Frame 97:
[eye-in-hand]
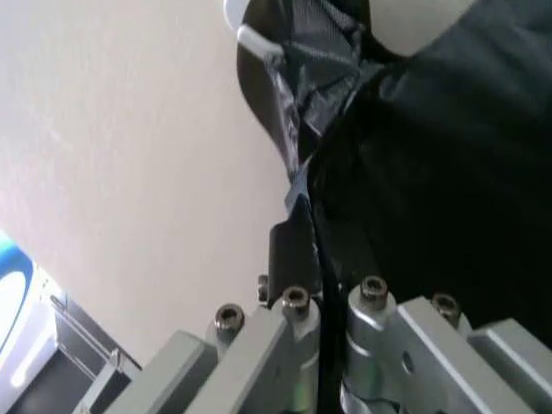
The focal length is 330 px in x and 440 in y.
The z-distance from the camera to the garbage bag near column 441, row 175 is 14.3 centimetres.
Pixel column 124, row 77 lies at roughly 26.1 centimetres from the camera.
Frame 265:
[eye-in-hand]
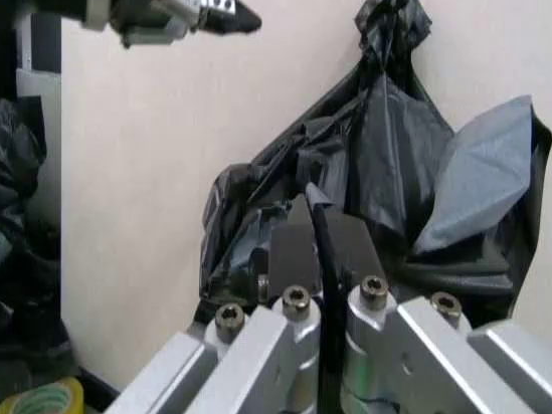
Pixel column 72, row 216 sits 65.9 centimetres from the camera.
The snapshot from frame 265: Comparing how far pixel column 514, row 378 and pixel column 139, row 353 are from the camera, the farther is pixel column 139, row 353.
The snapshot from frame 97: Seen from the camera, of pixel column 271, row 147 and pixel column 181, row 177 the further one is pixel column 181, row 177.
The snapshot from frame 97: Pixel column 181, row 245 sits 34.4 centimetres from the camera.
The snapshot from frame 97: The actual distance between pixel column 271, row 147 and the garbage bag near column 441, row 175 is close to 11.4 centimetres.
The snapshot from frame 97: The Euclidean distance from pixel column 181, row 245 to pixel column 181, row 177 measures 7.6 centimetres.
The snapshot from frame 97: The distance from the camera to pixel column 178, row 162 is 28.2 centimetres.
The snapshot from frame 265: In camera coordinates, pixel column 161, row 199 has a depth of 56.1 centimetres.
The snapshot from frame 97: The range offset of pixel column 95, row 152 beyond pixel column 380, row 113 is 19.3 centimetres.
